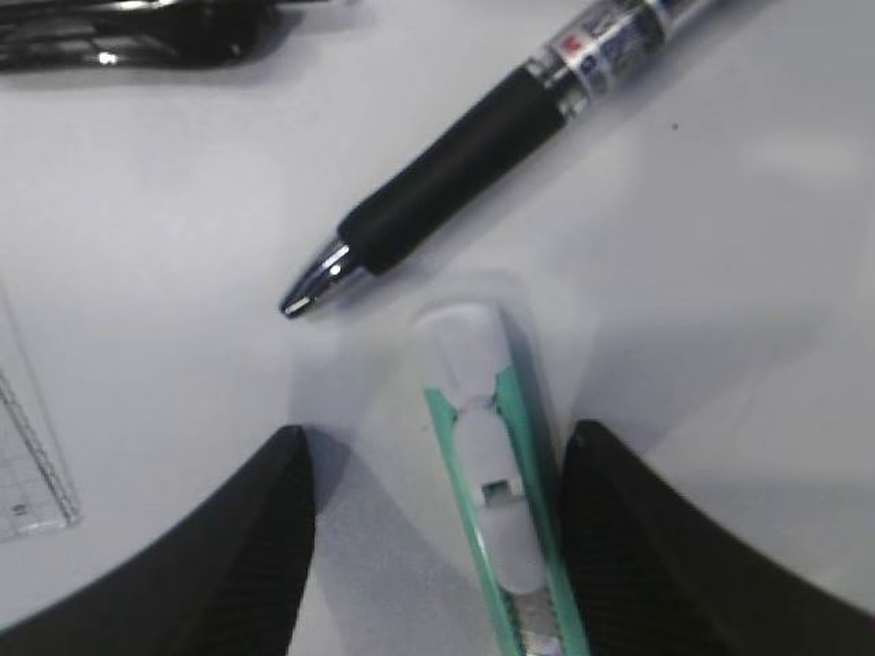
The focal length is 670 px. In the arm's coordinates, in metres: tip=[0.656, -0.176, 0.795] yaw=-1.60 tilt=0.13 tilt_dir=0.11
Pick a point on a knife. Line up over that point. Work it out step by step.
Knife: pixel (488, 466)
Spot straight below the gripper: (434, 443)
Error right in the image ≈ 0.009 m
Error up in the image ≈ 0.001 m
Image right, in the arm's axes = (cos(yaw), sin(yaw)) = (cos(-1.60), sin(-1.60)) = (-0.029, -1.000)
Image up, in the arm's axes = (-sin(yaw), cos(yaw)) = (1.000, -0.029)
Move = error right × image right + error up × image up = 0.009 × (-0.029, -1.000) + 0.001 × (1.000, -0.029) = (0.001, -0.009) m
New position = tip + move = (0.656, -0.176) + (0.001, -0.009) = (0.657, -0.185) m
Length of the move = √(0.001² + (-0.009)²) = 0.009 m
Already lined up (within 0.02 m)? 0.009 < 0.02, so yes
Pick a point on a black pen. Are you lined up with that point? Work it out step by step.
Black pen: pixel (465, 152)
Spot straight below the gripper: (434, 443)
Error right in the image ≈ 0.005 m
Error up in the image ≈ 0.051 m
Image right, in the arm's axes = (cos(yaw), sin(yaw)) = (cos(-1.60), sin(-1.60)) = (-0.029, -1.000)
Image up, in the arm's axes = (-sin(yaw), cos(yaw)) = (1.000, -0.029)
Move = error right × image right + error up × image up = 0.005 × (-0.029, -1.000) + 0.051 × (1.000, -0.029) = (0.051, -0.006) m
New position = tip + move = (0.656, -0.176) + (0.051, -0.006) = (0.707, -0.182) m
Length of the move = √(0.051² + (-0.006)²) = 0.051 m
Lined up (within 0.02 m)? 0.051 ≥ 0.02, so no
